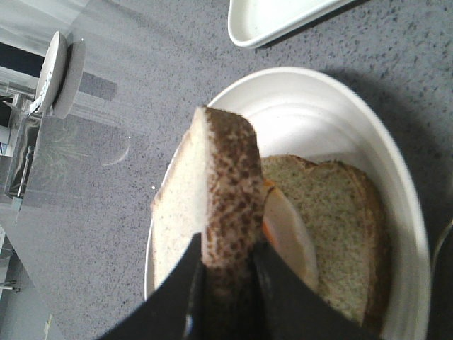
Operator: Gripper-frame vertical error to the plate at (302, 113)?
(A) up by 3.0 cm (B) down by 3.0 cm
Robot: (A)
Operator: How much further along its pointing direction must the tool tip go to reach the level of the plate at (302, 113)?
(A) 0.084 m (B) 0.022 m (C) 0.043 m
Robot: (A)
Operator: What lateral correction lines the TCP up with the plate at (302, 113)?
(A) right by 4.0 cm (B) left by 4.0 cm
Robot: (A)
